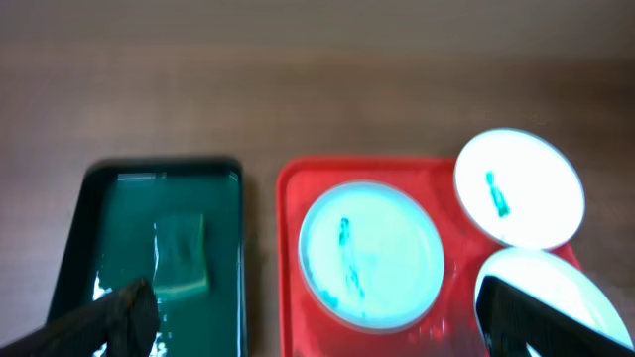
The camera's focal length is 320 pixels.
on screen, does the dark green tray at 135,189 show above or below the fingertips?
In the photo, the dark green tray at 135,189 is above the fingertips.
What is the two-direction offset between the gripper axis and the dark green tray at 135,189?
Shift 9.5 inches to the left and 5.0 inches down.
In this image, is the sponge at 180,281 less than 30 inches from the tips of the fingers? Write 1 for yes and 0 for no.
1
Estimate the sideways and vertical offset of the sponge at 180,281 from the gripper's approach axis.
The alignment correction needed for the sponge at 180,281 in the gripper frame is 6.0 inches to the left and 7.2 inches down.
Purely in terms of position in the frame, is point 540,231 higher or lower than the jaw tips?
In the frame, point 540,231 appears higher than the jaw tips.
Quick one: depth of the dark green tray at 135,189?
The depth is 16.6 inches.
